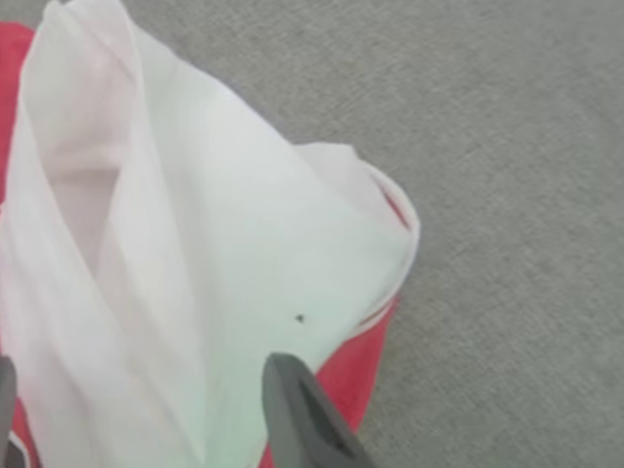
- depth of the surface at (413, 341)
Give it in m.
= 0.203
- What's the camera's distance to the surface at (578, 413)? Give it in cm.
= 20.7
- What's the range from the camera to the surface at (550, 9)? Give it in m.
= 0.273
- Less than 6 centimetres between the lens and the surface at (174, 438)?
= no
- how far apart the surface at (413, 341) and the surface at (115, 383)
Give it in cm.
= 12.0
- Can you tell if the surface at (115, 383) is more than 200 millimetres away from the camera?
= no
